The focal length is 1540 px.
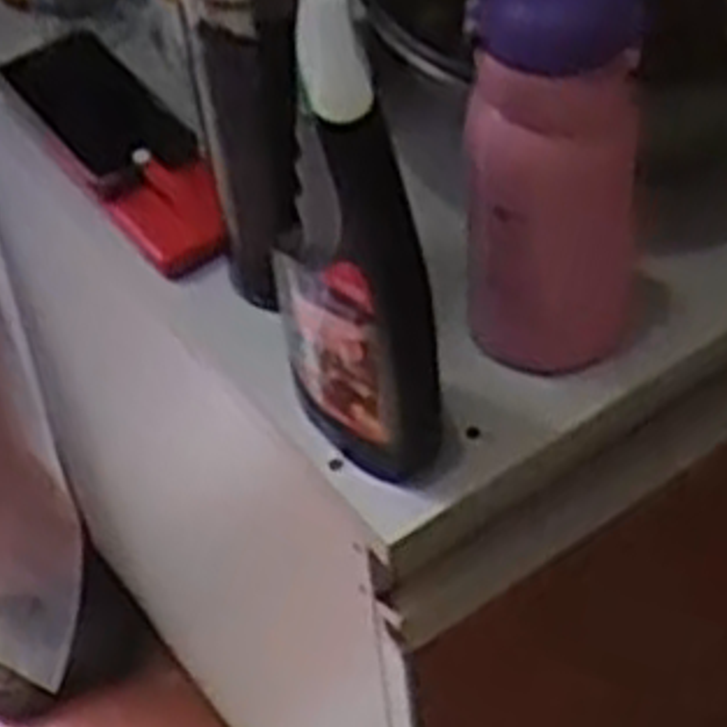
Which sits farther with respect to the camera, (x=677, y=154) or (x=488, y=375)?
(x=677, y=154)

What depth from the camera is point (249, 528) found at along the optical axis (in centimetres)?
120.8

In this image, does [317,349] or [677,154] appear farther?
[677,154]

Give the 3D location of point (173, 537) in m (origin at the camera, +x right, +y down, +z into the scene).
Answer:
(-0.157, 0.143, 1.257)

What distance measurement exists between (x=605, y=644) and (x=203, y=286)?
106.5cm

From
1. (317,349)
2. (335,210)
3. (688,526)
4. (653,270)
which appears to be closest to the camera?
(335,210)

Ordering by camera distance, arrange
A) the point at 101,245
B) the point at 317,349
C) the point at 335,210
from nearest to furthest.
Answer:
the point at 335,210 < the point at 317,349 < the point at 101,245

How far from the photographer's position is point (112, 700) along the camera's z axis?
55.91 inches

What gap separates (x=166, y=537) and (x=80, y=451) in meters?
0.099

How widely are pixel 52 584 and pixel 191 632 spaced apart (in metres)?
0.145

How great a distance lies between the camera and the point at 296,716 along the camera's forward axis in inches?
51.05

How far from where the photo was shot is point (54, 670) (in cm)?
141.4

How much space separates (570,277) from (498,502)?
0.118 meters

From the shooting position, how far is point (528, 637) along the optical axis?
1785 mm

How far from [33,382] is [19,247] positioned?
14.7 centimetres

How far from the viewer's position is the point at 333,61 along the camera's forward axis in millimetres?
575

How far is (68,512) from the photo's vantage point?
4.433 feet

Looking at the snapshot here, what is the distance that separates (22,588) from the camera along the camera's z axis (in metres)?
1.393

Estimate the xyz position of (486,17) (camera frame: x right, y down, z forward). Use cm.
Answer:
(5.2, -14.7, 66.5)

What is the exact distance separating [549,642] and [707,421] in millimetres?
986

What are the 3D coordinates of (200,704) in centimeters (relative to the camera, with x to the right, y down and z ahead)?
(-15.2, 32.0, 142.1)

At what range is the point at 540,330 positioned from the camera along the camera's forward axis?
2.584ft

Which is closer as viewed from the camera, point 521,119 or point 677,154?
point 521,119
